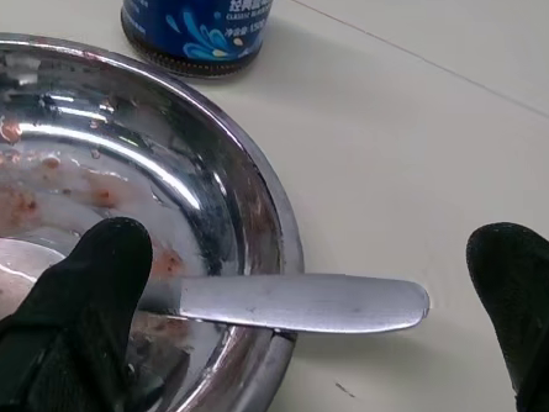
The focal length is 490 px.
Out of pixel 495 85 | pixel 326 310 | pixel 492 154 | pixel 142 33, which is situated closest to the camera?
pixel 326 310

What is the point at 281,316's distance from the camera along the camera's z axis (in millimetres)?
117

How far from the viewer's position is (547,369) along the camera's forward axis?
7.5cm

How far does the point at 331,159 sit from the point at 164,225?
0.258 ft

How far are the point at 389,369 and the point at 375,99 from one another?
5.45 inches

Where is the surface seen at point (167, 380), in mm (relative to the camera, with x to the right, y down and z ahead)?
(-26, 43, 118)

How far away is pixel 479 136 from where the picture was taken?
0.793 feet

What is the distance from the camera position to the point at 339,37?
26.5cm

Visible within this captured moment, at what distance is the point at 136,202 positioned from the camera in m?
0.16

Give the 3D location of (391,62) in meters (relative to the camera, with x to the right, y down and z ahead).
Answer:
(0.063, -0.077, 0.264)

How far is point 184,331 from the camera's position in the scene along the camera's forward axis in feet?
0.42

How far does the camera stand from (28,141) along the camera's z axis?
162mm

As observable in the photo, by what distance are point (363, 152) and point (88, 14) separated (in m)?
0.14

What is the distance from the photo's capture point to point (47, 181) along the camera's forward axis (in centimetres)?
15.5

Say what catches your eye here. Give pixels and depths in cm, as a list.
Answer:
- spoon [284,302]: 11.9 cm
- round steel dish [248,191]: 14.4 cm

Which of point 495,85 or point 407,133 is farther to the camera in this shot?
point 495,85

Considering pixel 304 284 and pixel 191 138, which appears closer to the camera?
pixel 304 284

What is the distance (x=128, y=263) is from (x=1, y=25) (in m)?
0.16
